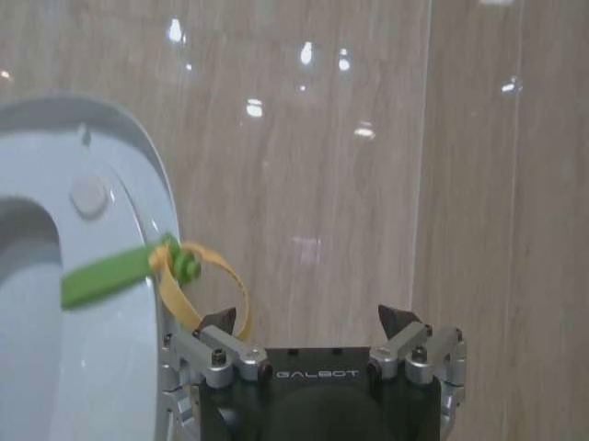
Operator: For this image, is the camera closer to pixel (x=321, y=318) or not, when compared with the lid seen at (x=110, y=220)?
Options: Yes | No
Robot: No
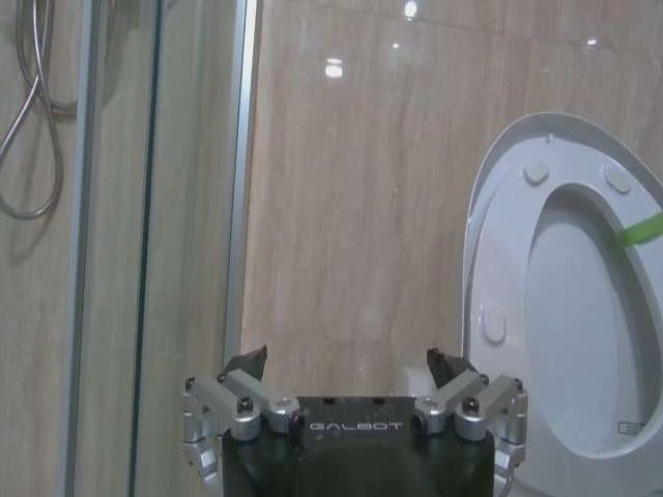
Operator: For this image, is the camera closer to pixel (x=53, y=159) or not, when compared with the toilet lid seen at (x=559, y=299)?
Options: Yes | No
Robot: No
